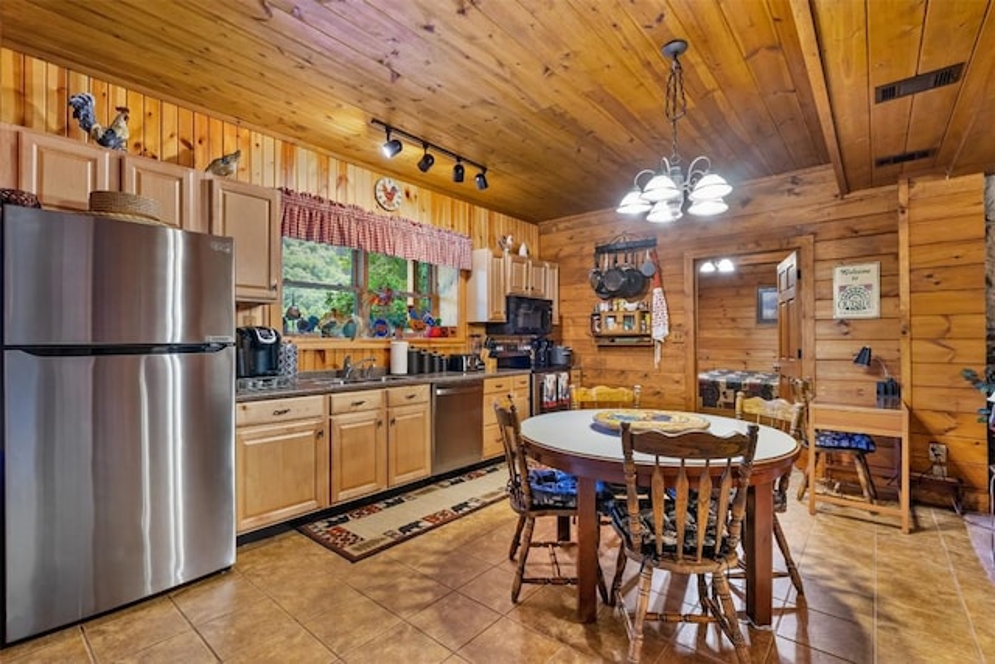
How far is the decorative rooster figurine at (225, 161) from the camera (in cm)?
284.4
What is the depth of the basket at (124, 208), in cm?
216.6
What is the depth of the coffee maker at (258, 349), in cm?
293.9
